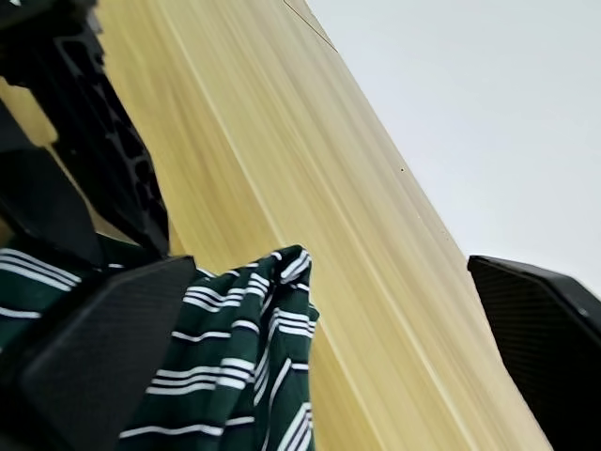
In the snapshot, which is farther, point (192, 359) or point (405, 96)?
point (405, 96)

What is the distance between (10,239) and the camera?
4.79 inches

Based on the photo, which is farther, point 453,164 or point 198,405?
point 453,164

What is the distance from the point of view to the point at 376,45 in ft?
1.866

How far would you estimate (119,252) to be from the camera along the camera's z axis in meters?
0.150

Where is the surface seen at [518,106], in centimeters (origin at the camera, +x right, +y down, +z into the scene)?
(35.4, -22.6, 47.6)

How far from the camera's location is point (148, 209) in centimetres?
13.2

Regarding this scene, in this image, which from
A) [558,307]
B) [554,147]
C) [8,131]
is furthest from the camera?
[554,147]

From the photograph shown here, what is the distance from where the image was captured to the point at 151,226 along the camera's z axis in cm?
13.3

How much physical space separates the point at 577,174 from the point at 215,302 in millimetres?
593

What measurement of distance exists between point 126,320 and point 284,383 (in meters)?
0.100

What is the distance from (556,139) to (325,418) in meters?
0.558

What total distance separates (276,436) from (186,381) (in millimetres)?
48

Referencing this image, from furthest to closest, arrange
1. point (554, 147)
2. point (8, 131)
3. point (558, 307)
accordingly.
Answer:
point (554, 147) → point (8, 131) → point (558, 307)

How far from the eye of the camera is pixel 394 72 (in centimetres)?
56.8

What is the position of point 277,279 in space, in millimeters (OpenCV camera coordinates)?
(-19, 24, 178)

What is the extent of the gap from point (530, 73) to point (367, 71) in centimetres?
28.4

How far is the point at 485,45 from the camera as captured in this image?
47.7cm

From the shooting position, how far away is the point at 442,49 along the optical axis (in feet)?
1.684

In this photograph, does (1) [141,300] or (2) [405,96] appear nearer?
(1) [141,300]

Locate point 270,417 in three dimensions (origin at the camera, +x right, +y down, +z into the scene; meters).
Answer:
(-0.017, 0.084, 0.135)

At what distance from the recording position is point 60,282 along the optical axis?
12.8cm
